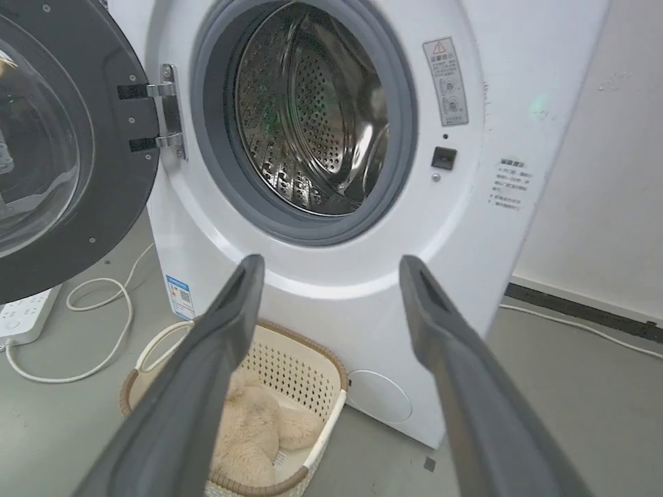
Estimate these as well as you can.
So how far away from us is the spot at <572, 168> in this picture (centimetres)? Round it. 75 cm
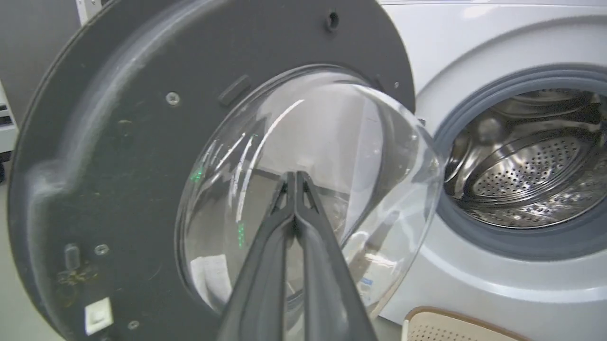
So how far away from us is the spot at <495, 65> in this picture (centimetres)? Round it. 35 cm
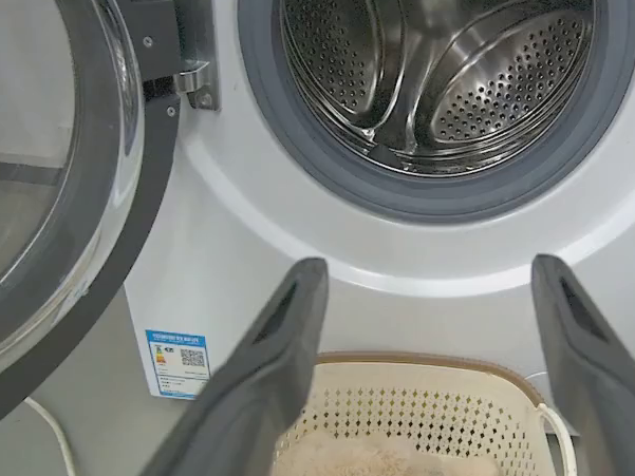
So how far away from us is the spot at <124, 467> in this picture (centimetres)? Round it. 66 cm
